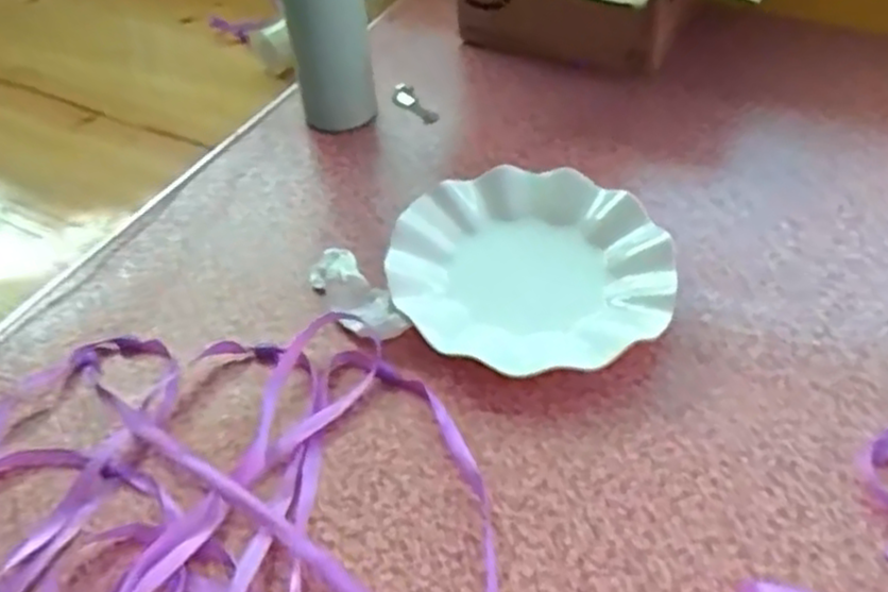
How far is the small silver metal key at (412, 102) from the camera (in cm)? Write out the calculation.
Opposite edges: (396, 86), (433, 123)
Real size ~ 4.9 cm
Apparent size = sqrt((433 - 396)**2 + (123 - 86)**2) = 52 px
Focal length ~ 780 px
Depth = focal length * real size / apparent size = 780 * 4.9 / 52 = 73.5 cm
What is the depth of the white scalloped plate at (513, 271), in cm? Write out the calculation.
Opposite edges: (383, 271), (676, 271)
Real size ~ 19.7 cm
Apparent size = 676 - 383 = 293 px
Depth = focal length * real size / apparent size = 780 * 19.7 / 293 = 52.4 cm
